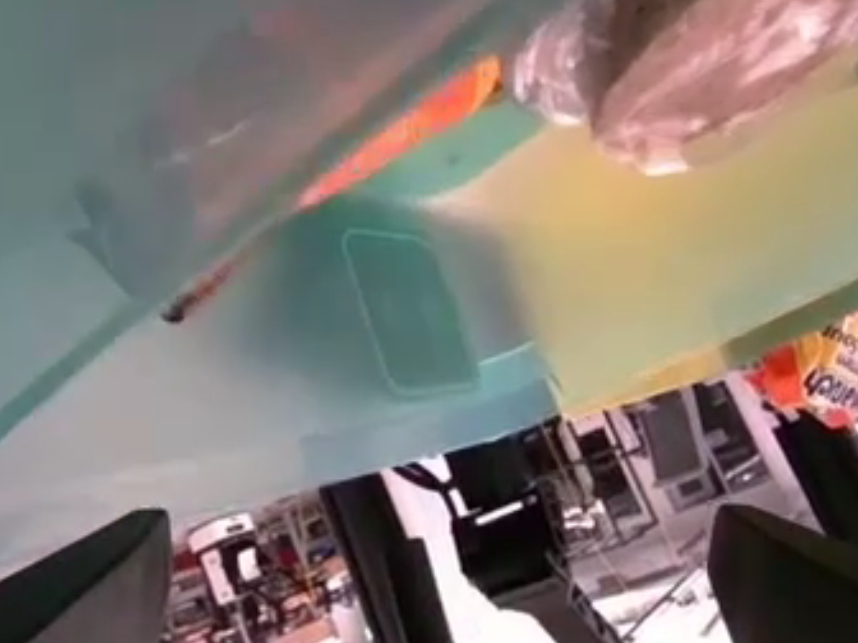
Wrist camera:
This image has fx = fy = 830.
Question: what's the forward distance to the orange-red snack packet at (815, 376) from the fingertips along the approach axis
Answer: 30.2 cm forward.

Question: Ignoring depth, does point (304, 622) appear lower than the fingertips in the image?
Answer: Yes.

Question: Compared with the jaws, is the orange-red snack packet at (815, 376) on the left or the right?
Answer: Right, judging by the image.

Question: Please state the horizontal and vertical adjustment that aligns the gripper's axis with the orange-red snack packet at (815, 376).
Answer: It's 21.8 cm right and 7.8 cm down in the gripper's frame.

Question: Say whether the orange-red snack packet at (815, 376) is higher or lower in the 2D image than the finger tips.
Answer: In the 2D image, the orange-red snack packet at (815, 376) appears higher than the finger tips.

